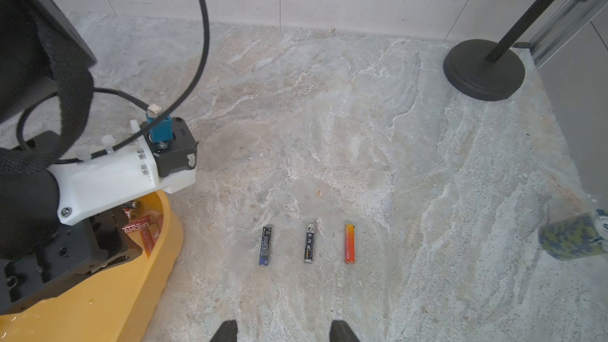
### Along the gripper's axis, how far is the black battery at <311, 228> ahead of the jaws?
About 0.169 m, forward only.

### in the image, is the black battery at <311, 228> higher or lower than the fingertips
In the image, the black battery at <311, 228> appears higher than the fingertips.

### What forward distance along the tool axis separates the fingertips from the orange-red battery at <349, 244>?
0.149 m.

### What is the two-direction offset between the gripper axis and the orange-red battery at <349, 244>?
It's 0.075 m right and 0.070 m down in the gripper's frame.

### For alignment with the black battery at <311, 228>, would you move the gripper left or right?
Right.

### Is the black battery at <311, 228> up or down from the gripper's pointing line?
In the gripper's frame, pointing straight at the black battery at <311, 228> requires the gripper to move down.

